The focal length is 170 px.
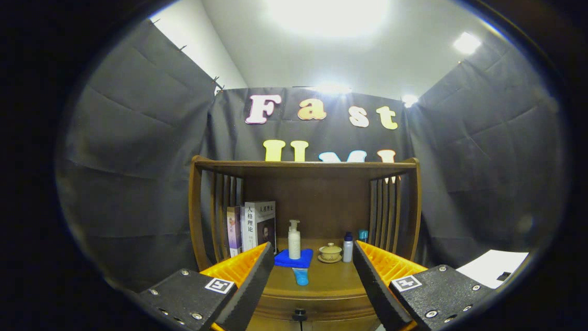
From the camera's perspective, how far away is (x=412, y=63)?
5.233ft

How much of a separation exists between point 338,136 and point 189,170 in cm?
111.7

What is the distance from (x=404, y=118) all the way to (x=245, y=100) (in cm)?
148.4

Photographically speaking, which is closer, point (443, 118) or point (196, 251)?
point (196, 251)

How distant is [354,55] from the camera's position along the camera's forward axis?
6.103 feet

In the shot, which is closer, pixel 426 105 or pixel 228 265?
pixel 228 265

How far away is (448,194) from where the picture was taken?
758mm

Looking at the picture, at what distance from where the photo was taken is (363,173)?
437 millimetres

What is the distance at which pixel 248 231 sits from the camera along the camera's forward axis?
46.7cm

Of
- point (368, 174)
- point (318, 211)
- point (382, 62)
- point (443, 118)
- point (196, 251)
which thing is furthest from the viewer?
point (382, 62)

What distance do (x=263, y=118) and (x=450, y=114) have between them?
4.756 feet

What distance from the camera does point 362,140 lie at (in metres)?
1.27

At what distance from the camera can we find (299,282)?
370 mm

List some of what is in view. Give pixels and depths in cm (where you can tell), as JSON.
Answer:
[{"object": "white pump bottle", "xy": [294, 240], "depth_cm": 54.3}, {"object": "desk", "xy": [332, 282], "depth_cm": 37.0}, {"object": "blue tube", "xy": [301, 276], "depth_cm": 38.6}, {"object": "small dark knob", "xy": [299, 314]}, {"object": "small white bottle", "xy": [348, 247], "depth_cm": 50.2}]

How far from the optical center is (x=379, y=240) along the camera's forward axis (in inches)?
19.19

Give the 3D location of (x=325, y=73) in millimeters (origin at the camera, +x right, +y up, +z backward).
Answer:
(463, 1736, -2368)

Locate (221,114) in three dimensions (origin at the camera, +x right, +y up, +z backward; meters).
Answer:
(-0.594, 0.472, -1.245)

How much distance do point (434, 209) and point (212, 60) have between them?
2.91m
